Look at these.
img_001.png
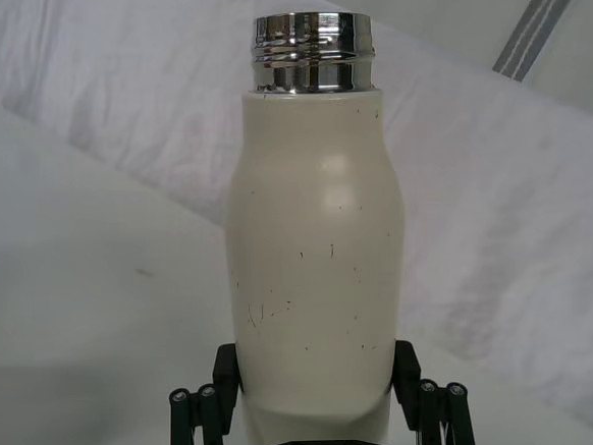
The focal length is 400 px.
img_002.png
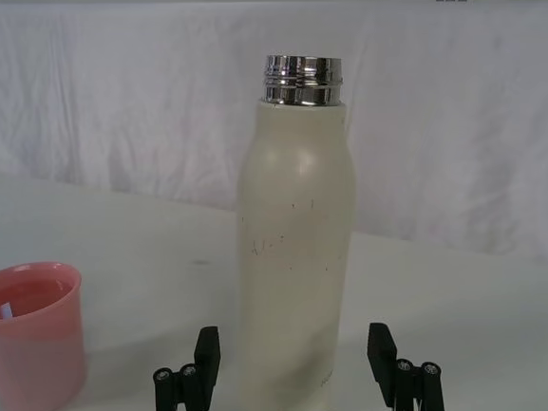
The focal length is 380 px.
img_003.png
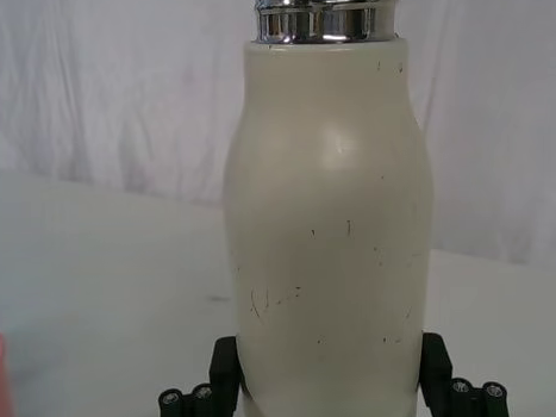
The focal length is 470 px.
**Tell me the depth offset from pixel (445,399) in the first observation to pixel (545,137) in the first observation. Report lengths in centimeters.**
The front-to-back separation from pixel (445,399) in the first observation back to pixel (545,137) in the first observation is 31.2 cm.

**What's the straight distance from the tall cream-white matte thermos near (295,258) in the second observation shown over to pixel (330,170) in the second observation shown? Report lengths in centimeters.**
From the tall cream-white matte thermos near (295,258) in the second observation shown to pixel (330,170) in the second observation shown it is 4.7 cm.

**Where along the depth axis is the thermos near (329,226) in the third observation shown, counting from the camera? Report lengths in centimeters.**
By my estimate, the thermos near (329,226) in the third observation shown is 12.5 cm from the camera.

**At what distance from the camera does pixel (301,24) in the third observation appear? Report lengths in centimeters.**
The camera sees pixel (301,24) in the third observation at a depth of 11.8 cm.

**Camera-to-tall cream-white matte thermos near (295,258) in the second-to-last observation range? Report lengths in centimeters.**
Along the camera's viewing axis, the tall cream-white matte thermos near (295,258) in the second-to-last observation is 18.8 cm out.

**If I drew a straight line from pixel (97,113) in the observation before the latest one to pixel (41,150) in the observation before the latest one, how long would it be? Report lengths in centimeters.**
Between pixel (97,113) in the observation before the latest one and pixel (41,150) in the observation before the latest one, the distance is 17.8 cm.

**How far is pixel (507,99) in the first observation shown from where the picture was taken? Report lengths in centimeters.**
Looking through the camera, pixel (507,99) in the first observation shown is about 46.0 cm away.

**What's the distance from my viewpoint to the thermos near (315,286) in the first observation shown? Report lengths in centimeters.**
The estimated depth of the thermos near (315,286) in the first observation shown from the camera is 13.1 cm.

